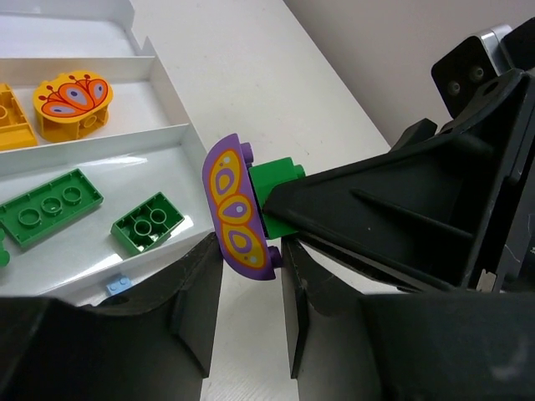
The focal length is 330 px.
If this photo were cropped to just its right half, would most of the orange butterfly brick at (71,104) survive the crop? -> No.
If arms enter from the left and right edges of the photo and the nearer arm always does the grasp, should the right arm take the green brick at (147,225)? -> No.
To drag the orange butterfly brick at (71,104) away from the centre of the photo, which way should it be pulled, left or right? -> Left.
